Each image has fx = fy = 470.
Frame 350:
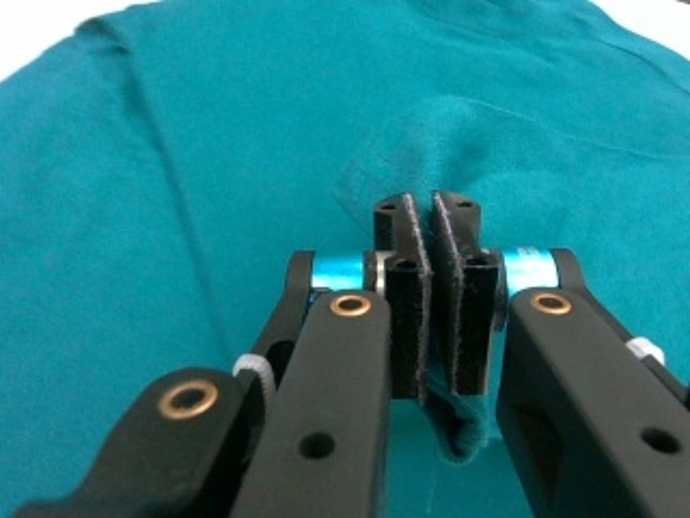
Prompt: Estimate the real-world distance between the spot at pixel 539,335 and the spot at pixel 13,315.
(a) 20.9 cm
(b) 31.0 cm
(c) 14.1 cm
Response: (a)

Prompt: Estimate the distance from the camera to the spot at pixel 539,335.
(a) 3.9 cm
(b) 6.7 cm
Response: (b)

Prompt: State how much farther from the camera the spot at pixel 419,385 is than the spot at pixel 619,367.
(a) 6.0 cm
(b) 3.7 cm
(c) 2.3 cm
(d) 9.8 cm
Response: (b)

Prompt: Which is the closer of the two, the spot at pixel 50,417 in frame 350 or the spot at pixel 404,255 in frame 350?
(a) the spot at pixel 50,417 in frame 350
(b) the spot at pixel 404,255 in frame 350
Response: (b)

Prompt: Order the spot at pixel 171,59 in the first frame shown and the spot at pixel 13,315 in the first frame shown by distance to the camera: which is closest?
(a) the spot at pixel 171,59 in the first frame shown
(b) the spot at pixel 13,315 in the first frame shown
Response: (b)

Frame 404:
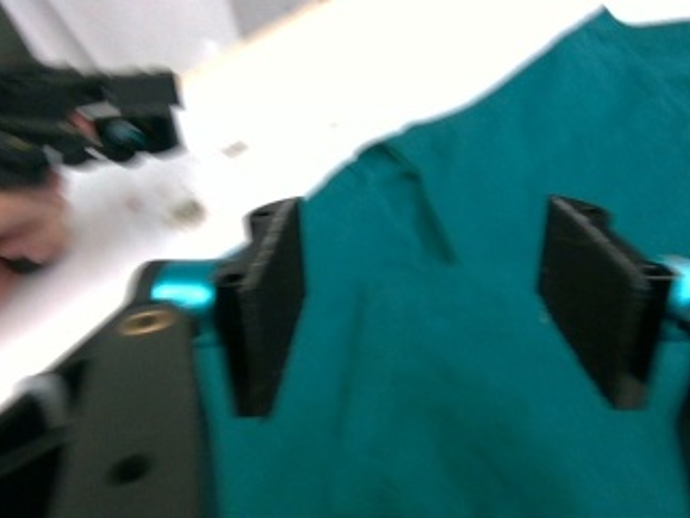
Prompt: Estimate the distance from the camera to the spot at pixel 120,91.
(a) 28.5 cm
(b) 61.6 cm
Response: (a)

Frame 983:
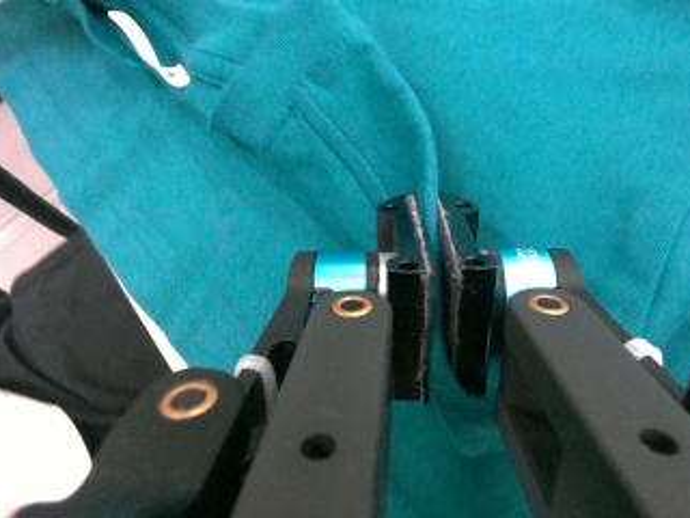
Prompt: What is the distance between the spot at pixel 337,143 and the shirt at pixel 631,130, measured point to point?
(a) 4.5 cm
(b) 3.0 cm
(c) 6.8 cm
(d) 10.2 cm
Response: (d)

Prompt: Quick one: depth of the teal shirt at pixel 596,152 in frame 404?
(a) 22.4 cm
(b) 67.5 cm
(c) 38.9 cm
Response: (a)

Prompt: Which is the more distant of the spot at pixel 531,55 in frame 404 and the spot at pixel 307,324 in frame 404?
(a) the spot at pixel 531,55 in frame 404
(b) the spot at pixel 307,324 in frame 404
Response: (a)

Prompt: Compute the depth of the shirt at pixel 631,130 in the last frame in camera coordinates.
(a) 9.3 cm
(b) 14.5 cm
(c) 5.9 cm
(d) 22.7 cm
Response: (b)

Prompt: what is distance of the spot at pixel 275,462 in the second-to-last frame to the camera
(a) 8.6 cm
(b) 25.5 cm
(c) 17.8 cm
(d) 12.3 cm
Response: (c)

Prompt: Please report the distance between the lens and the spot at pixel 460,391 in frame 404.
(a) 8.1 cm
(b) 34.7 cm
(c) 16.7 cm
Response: (c)

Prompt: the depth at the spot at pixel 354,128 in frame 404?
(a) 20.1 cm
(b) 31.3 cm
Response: (b)

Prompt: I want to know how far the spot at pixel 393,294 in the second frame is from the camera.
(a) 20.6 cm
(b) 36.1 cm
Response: (a)

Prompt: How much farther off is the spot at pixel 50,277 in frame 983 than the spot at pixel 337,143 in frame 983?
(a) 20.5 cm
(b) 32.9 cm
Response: (a)

